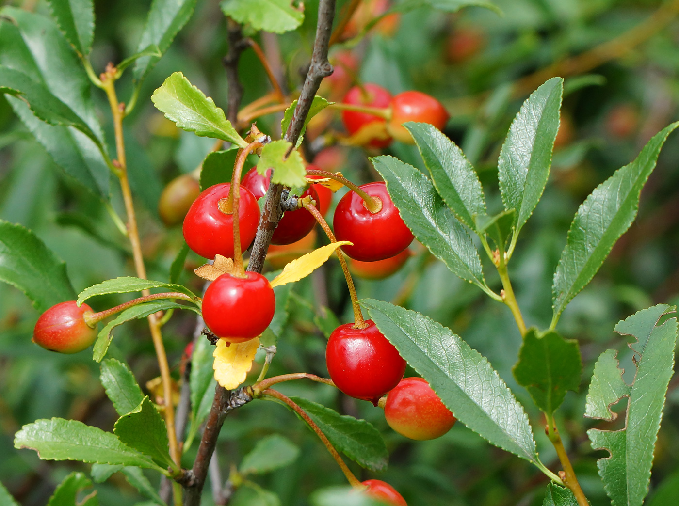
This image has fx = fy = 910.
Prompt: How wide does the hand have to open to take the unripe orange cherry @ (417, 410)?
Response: It measures about 1.2 centimeters.

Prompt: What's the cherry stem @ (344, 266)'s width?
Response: Best guess: 0.1 centimeters.

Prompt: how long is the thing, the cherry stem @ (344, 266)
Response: It's about 2.8 centimeters long.

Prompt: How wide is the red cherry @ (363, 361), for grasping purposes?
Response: Roughly 1.4 centimeters.

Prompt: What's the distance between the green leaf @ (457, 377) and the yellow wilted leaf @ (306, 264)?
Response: About 3.3 centimeters, straight-line.

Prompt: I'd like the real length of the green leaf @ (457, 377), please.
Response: Around 4.0 centimeters long.

